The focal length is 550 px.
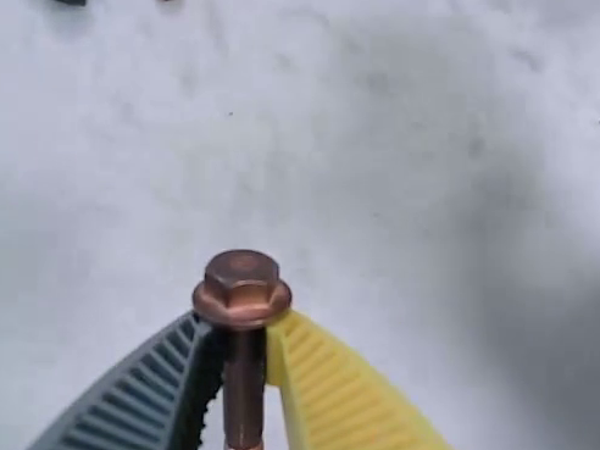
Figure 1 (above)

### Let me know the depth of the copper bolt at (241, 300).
About 11.6 cm

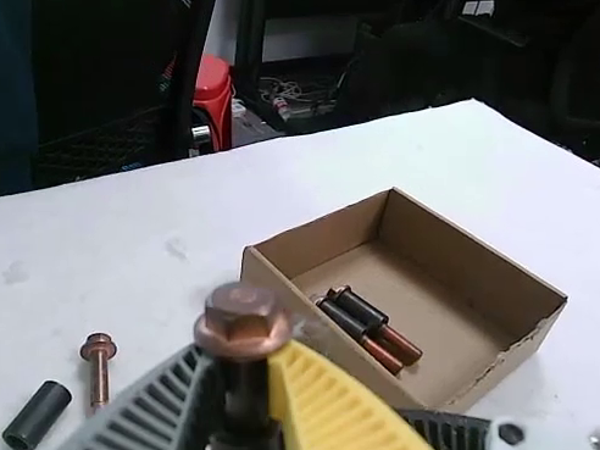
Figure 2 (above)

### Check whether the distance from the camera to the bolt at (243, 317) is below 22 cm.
Yes

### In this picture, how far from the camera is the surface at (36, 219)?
About 51.4 cm

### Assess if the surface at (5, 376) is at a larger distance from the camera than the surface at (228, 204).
No

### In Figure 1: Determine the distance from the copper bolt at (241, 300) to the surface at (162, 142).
About 13.6 cm

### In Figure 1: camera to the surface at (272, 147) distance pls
About 23.2 cm

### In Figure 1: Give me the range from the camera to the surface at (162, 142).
About 23.3 cm

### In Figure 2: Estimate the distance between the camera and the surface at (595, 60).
About 167.6 cm

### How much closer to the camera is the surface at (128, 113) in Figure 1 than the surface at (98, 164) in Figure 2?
63.1 cm

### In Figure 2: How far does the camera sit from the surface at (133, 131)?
About 87.9 cm

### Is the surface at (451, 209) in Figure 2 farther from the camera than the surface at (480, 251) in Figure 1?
Yes

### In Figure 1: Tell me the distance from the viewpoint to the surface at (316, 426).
About 9.4 cm

